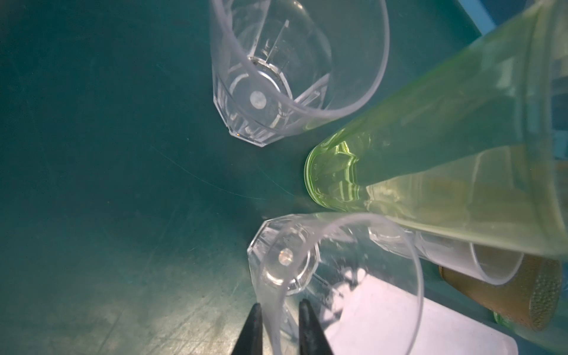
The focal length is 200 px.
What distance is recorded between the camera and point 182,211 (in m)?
0.141

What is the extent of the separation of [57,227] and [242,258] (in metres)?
0.114

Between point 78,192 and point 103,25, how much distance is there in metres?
0.099

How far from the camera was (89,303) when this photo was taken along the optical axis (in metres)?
0.122

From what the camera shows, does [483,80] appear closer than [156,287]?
Yes

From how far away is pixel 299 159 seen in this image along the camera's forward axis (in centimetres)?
17.6

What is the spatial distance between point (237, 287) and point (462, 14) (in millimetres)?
425

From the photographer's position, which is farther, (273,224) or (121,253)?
(273,224)

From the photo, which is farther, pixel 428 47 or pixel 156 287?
pixel 428 47

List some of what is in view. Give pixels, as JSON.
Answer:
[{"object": "tall green glass", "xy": [431, 147]}]

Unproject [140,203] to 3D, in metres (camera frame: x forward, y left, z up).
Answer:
(0.132, 0.093, -0.009)

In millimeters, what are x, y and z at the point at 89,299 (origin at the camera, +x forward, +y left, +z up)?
(122, 118, -64)

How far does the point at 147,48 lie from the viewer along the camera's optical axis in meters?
0.134

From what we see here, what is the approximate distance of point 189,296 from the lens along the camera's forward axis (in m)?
0.143

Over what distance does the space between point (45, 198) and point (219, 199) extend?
0.318 ft

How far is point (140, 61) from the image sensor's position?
0.132 m

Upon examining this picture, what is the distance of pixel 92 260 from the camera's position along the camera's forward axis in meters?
0.122

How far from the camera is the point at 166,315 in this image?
13.7 centimetres
